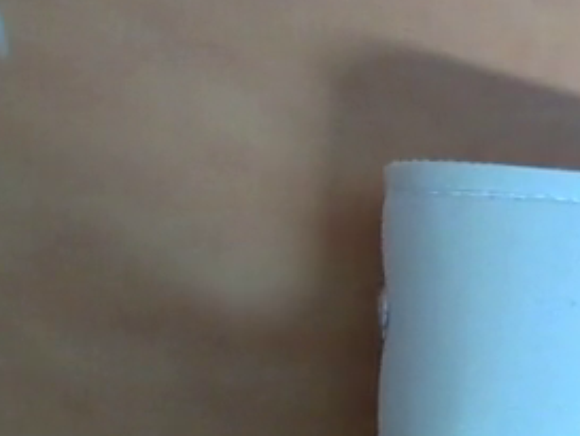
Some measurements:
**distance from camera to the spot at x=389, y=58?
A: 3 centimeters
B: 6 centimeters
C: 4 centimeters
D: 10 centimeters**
D

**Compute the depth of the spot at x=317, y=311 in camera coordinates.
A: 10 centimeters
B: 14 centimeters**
A

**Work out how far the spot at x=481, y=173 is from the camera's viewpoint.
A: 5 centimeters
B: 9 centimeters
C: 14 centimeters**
B

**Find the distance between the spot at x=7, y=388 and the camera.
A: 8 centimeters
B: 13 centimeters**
A

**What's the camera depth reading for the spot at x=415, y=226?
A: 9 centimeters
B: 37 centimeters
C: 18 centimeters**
A

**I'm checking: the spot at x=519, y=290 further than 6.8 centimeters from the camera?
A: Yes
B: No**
A

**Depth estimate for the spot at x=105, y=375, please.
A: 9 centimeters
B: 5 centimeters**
A

